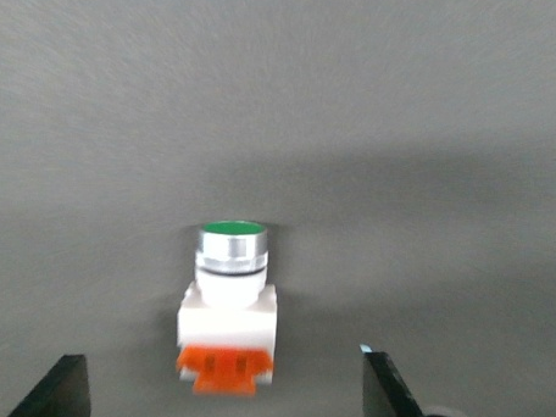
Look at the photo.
(1) How far does the white button at column 227, row 305 lie from the point of view of this shot, in inches?
Solution: About 7.2 in from the camera.
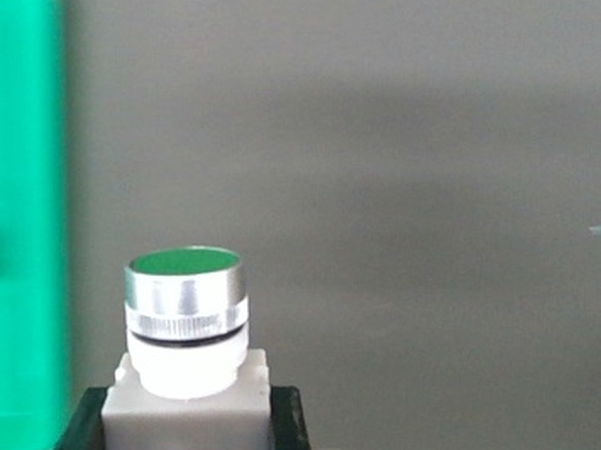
(2) How far does the green button at column 183, row 342 lie from the point of view of this shot, in inches?
Solution: About 5.7 in from the camera.
